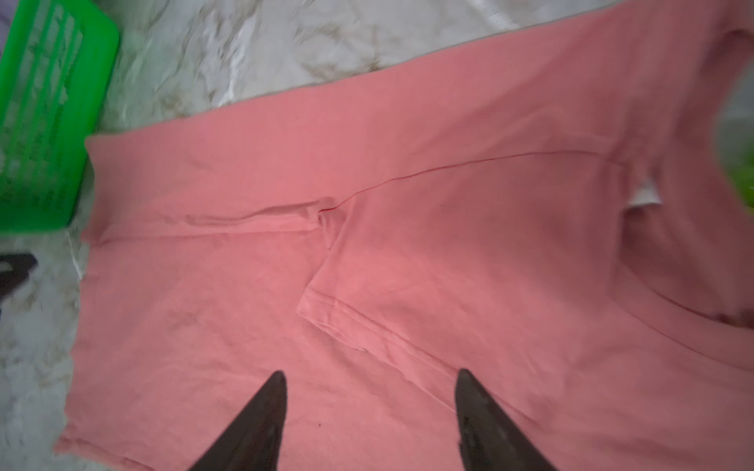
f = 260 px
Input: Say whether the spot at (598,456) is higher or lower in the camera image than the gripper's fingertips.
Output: In the camera image, the spot at (598,456) appears lower than the gripper's fingertips.
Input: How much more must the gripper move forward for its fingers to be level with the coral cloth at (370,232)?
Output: 13.3 cm in the pointing direction.
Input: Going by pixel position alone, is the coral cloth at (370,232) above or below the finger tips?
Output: The coral cloth at (370,232) appears above the finger tips in the photo.
